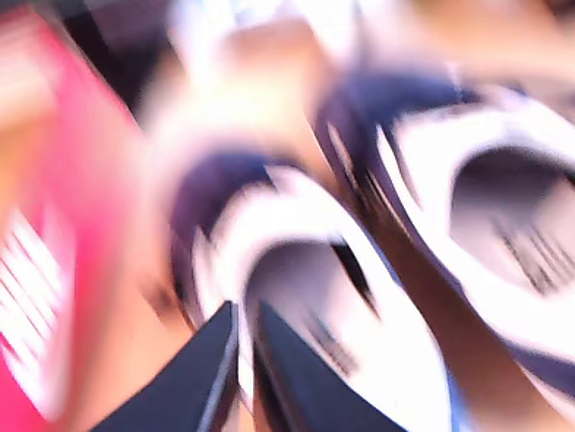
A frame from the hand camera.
In this image, the depth of the spot at x=65, y=343 is roughly 37.1 centimeters.
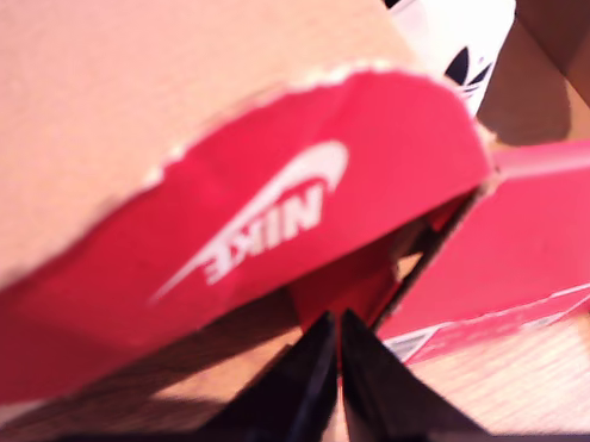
In this image, the depth of the spot at x=171, y=373 is roughly 17.1 centimeters.
